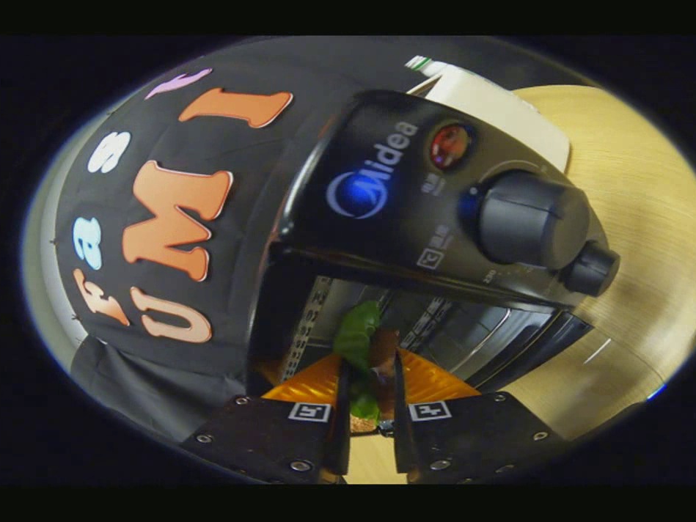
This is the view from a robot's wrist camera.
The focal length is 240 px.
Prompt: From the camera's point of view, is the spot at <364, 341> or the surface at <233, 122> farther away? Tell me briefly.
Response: The surface at <233, 122> is the farther one.

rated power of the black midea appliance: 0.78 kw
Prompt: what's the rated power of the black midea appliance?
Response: it's rated at 0.78 kw.

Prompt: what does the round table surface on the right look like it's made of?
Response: light wood

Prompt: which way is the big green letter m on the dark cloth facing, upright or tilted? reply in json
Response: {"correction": "the big letter m isn't green, it's orange", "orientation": "tilted onto its side"}

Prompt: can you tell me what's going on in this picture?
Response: a fisheye view shows a gripper holding something green and leafy-looking in front of a black midea oven, with colorful letters on a dark cloth to the left.

